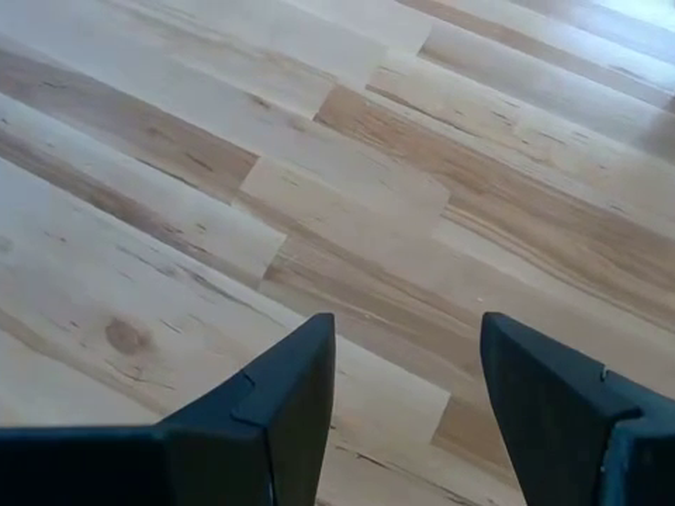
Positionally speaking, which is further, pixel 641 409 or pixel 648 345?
pixel 648 345

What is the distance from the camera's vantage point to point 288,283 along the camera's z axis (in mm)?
311

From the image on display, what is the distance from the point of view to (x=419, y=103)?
1.140ft

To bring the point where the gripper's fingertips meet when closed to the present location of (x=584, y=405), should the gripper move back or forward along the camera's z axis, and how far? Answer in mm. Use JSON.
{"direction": "back", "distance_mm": 46}

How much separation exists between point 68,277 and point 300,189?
0.552 feet

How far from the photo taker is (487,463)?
0.878ft

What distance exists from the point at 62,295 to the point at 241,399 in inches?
12.03

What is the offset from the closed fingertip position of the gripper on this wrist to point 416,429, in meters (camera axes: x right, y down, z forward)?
(0.030, 0.090, 0.168)

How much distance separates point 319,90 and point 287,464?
33.0 centimetres

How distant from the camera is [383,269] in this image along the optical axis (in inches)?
12.17

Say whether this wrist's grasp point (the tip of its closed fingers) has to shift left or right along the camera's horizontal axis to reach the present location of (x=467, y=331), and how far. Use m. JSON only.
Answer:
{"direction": "right", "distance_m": 0.066}

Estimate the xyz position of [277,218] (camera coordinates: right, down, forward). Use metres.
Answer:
(-0.041, -0.024, 0.326)

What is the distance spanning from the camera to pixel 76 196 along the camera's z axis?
1.121ft

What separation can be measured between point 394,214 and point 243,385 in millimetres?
261

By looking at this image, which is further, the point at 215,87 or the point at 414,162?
the point at 215,87

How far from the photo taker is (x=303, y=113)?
35.1cm

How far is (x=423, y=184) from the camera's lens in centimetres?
32.6

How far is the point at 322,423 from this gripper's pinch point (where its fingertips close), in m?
0.032

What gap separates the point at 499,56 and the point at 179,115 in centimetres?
25.6

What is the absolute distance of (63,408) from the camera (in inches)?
11.63

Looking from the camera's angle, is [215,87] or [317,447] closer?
[317,447]

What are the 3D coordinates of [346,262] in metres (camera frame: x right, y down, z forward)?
(0.007, 0.006, 0.313)

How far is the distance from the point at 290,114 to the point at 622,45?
0.275 metres

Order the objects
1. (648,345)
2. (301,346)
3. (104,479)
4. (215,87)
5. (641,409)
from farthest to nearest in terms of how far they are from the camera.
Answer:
(215,87)
(648,345)
(301,346)
(641,409)
(104,479)

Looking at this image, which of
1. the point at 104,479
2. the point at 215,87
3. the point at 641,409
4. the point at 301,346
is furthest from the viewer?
the point at 215,87

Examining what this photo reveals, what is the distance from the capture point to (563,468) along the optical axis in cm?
6.9

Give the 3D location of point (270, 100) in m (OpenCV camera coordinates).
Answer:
(-0.051, -0.118, 0.356)
